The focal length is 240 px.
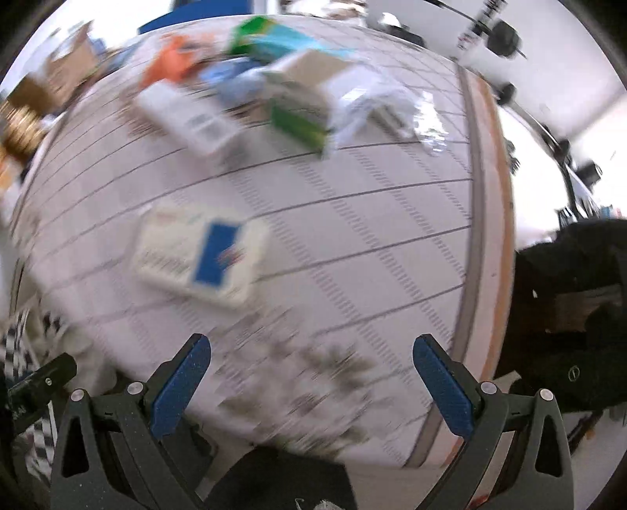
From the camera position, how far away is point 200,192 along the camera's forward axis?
20.8cm

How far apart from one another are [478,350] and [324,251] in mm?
192

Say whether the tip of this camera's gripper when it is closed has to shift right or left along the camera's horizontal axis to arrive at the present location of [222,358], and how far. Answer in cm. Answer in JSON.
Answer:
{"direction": "left", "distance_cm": 7.7}

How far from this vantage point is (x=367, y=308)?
198 millimetres

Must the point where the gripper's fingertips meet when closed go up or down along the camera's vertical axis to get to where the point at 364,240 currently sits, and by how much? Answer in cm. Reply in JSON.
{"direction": "up", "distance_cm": 5.8}

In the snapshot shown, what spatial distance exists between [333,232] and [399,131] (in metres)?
0.15

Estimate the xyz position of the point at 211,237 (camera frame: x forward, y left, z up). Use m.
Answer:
(0.200, 0.088, 0.024)

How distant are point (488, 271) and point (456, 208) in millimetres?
78

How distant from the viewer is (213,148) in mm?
197

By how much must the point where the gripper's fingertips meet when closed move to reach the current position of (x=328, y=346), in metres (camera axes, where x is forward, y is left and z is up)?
(0.063, -0.014, -0.031)

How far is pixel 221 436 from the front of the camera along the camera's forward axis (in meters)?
0.17

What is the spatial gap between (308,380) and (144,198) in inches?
9.62

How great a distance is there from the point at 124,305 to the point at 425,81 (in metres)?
0.49

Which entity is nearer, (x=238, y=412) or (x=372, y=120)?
(x=238, y=412)

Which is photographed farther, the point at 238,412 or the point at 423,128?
the point at 423,128

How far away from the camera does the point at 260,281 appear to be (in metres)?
0.20

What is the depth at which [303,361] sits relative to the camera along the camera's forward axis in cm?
18.9

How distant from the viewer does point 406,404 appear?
0.18 meters

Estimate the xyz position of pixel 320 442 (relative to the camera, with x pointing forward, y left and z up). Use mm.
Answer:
(177, -9, -163)

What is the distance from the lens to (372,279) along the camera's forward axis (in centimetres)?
20.2

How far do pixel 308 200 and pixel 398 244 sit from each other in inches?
3.58

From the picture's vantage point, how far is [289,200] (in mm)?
210

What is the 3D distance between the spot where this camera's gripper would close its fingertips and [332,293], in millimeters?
73

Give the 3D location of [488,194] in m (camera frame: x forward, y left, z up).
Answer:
(0.225, -0.216, 0.086)
